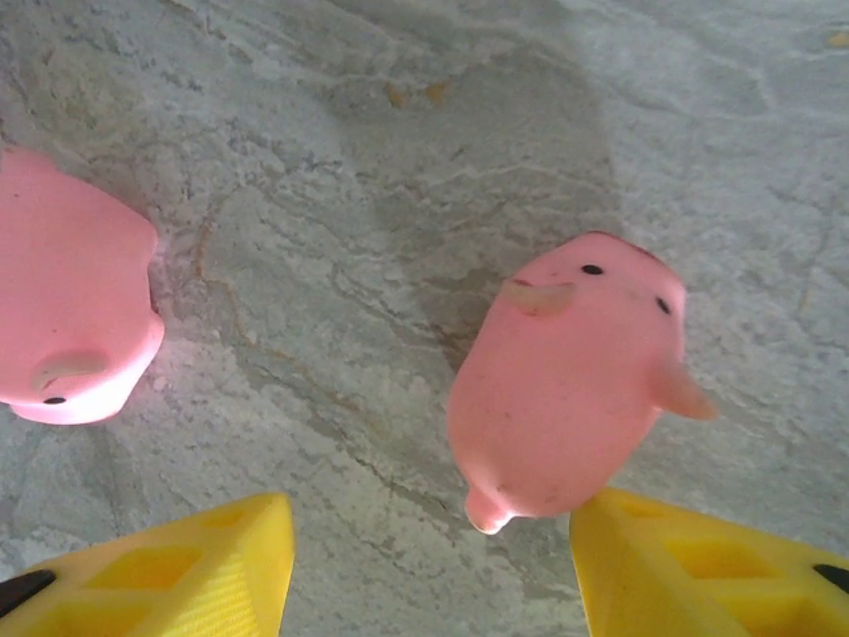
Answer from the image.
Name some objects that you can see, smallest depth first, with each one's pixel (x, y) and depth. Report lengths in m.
1. pink pig toy: [579, 353], 0.075 m
2. pink pig toy: [80, 327], 0.086 m

